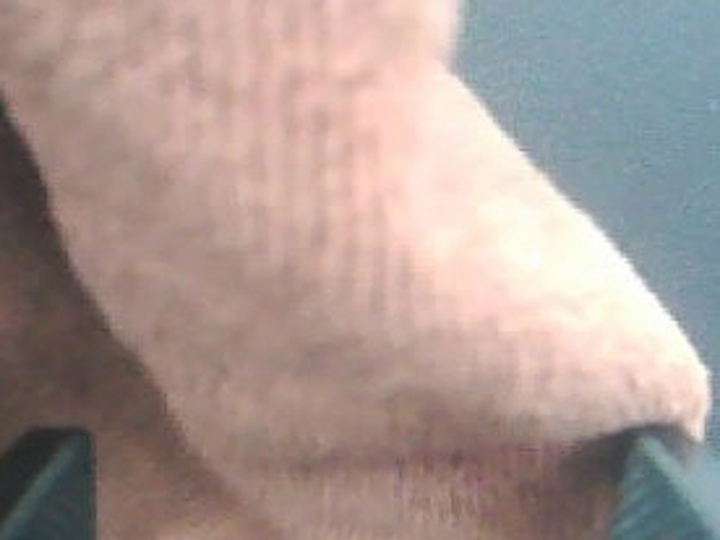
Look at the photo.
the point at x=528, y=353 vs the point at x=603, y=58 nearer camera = The point at x=528, y=353
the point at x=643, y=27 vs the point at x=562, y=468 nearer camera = The point at x=562, y=468
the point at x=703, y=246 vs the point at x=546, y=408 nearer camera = The point at x=546, y=408
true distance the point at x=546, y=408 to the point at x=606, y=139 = 291 mm
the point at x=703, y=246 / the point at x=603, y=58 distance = 73 mm
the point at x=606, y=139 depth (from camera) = 402 mm
